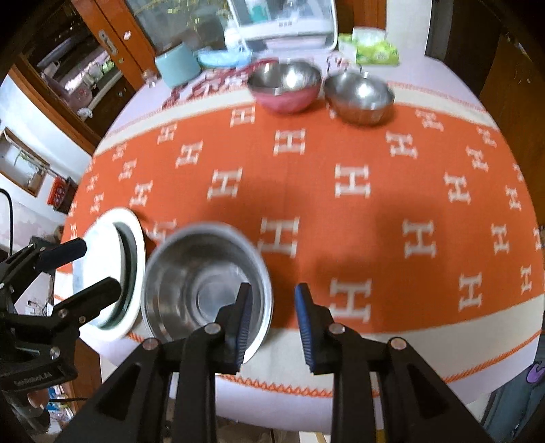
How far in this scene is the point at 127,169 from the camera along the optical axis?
35.5cm

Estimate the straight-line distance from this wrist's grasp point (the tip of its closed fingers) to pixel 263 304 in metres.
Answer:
0.051

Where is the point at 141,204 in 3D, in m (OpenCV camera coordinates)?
(-0.230, -0.052, 0.307)

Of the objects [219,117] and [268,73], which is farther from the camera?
[219,117]

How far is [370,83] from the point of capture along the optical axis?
24.0 cm

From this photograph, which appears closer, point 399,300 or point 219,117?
point 399,300

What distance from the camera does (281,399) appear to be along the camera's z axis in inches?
6.98

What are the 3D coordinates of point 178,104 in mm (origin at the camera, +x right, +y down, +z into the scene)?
(-234, -321, 402)

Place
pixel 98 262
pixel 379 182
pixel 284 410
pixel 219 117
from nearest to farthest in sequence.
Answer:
pixel 284 410 → pixel 379 182 → pixel 98 262 → pixel 219 117

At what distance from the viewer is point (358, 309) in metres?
0.197

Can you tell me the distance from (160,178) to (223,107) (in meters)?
0.187

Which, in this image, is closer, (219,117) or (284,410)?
(284,410)

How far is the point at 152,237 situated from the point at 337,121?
33.1cm

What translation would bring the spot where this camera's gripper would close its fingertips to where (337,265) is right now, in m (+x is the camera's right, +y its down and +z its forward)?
(0.068, -0.003, 0.088)

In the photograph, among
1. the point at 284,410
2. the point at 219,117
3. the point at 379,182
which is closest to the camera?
the point at 284,410

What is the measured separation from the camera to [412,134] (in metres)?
0.253

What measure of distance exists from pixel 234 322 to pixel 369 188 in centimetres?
22.9

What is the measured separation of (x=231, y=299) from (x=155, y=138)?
14.97 inches

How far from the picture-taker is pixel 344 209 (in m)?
0.236

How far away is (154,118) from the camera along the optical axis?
0.409 m

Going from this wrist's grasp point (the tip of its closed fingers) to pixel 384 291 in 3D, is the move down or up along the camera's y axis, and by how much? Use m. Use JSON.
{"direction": "down", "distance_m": 0.026}

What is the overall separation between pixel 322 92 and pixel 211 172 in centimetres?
25.6

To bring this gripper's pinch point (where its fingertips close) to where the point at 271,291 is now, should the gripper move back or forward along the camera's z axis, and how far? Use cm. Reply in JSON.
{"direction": "forward", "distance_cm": 4.5}

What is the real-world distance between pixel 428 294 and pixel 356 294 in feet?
0.301

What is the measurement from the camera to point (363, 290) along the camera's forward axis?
202 mm

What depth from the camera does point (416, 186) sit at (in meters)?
0.226

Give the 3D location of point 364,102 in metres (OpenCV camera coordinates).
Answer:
(0.143, -0.206, 0.255)
